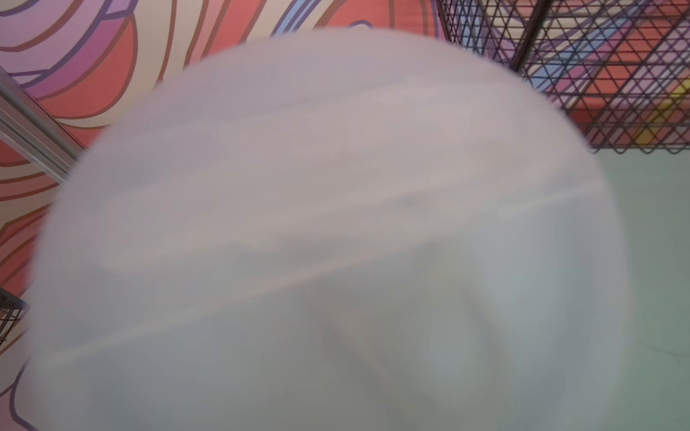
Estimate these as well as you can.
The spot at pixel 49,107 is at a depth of 35.6 centimetres.
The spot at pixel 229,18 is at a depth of 27.5 centimetres.
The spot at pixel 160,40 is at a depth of 29.3 centimetres.
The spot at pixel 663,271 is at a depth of 11.4 centimetres.
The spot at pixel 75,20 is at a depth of 28.2 centimetres.
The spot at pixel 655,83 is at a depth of 29.1 centimetres.
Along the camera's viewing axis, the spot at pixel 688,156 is 14.5 centimetres out.
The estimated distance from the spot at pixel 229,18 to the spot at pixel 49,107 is 25.3 centimetres.
